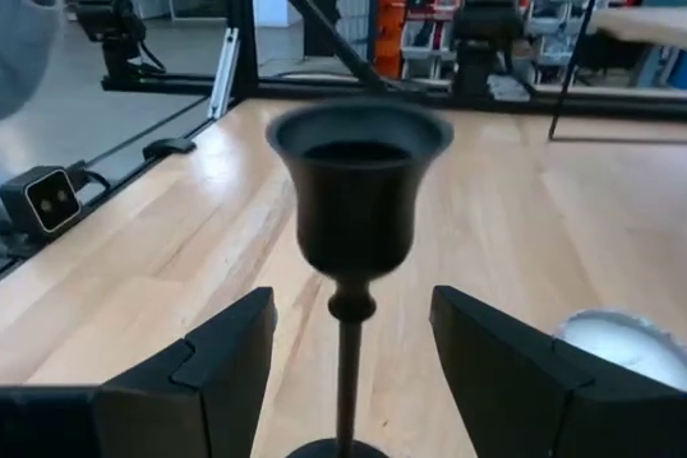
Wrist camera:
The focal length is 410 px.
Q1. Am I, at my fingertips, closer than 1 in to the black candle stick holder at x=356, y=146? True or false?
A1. false

